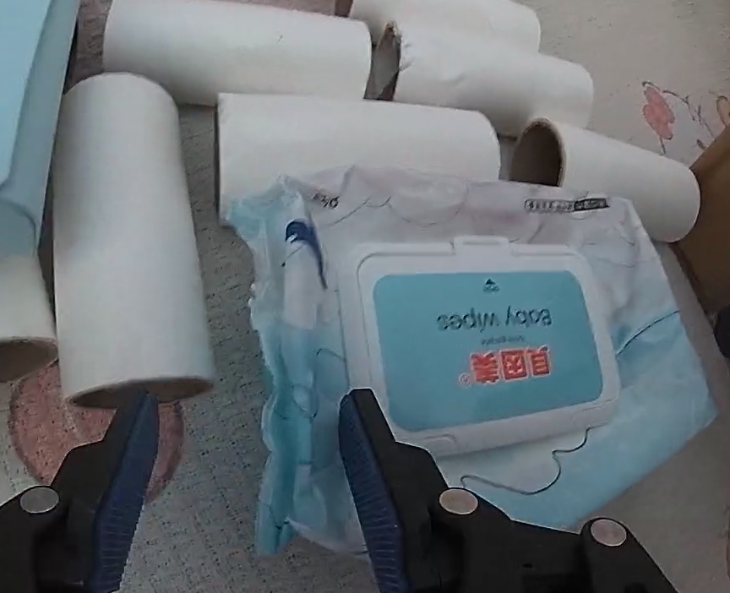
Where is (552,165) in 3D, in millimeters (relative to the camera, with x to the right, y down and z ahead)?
(84, -56, 214)

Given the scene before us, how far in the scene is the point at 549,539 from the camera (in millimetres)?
76

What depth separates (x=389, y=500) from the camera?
0.08m

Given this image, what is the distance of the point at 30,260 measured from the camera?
112 millimetres

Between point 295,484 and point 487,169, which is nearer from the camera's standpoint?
point 295,484

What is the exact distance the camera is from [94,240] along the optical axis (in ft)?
0.38

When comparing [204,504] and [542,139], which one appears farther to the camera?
[542,139]

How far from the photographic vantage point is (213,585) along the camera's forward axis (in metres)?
0.13

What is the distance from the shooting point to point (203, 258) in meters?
0.16

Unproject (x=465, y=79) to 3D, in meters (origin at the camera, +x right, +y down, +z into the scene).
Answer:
(0.042, -0.083, 0.188)

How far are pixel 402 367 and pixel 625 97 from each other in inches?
10.48

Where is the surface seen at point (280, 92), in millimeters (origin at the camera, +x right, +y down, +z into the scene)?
(-27, -69, 165)

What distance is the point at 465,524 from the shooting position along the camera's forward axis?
7.5cm

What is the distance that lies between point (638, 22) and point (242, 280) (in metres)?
0.38

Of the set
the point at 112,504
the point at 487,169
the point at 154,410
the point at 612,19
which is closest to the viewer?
the point at 112,504

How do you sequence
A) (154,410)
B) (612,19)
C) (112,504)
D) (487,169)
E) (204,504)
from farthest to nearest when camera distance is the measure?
(612,19) → (487,169) → (204,504) → (154,410) → (112,504)

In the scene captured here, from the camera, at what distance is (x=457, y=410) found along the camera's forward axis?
12.8 cm

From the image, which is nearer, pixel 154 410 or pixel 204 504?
pixel 154 410

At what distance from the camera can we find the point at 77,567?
2.32 inches

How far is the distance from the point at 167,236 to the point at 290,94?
0.07 metres

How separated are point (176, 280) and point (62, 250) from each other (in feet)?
0.11

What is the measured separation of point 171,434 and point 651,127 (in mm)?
317

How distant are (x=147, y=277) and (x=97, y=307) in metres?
0.01
